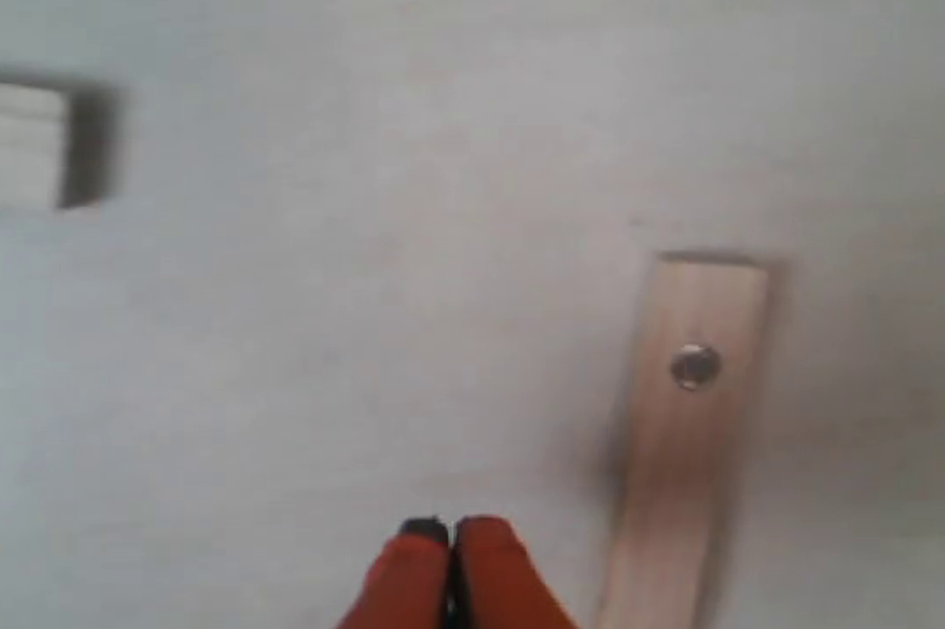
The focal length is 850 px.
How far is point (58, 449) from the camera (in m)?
0.15
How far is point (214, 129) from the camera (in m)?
0.14
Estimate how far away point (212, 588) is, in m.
0.16
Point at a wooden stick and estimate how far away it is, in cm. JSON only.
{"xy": [707, 303], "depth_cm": 15.2}
